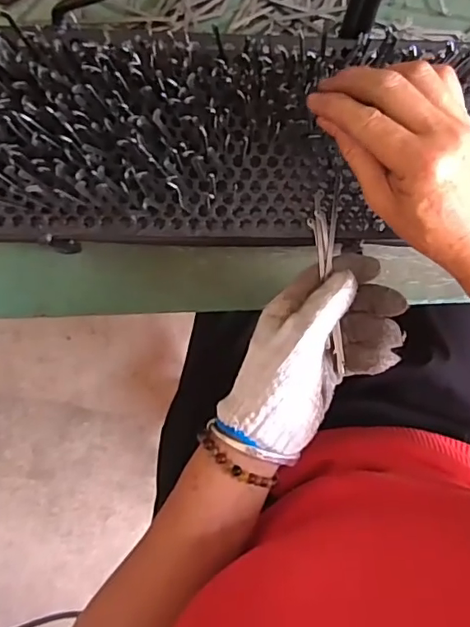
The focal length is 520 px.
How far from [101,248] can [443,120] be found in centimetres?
29.6

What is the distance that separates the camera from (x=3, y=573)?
1.201 meters

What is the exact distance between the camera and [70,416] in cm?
110.8

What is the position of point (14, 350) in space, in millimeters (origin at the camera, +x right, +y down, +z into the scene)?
(-425, 60, 1116)

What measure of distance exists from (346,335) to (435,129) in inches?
6.35

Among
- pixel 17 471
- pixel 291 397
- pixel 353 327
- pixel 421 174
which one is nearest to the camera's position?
pixel 421 174

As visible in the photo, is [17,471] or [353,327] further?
[17,471]

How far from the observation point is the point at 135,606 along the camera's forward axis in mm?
340

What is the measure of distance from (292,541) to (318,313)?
0.423ft

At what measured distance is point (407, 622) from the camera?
0.808ft

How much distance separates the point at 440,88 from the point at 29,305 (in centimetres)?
35.7

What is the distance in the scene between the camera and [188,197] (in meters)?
0.357

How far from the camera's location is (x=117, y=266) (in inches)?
17.68

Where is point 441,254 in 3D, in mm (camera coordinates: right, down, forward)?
(120, -35, 283)

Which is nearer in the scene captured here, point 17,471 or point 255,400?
point 255,400

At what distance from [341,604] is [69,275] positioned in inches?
12.33

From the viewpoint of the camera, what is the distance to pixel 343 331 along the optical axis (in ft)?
1.190

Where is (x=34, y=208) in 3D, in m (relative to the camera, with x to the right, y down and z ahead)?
(-0.133, -0.076, 0.369)

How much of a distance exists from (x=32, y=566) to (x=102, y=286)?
3.074 ft

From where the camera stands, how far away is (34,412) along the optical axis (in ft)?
3.679

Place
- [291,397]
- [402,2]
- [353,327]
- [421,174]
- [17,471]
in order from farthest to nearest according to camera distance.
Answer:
1. [17,471]
2. [402,2]
3. [353,327]
4. [291,397]
5. [421,174]

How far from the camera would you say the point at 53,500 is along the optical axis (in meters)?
1.151
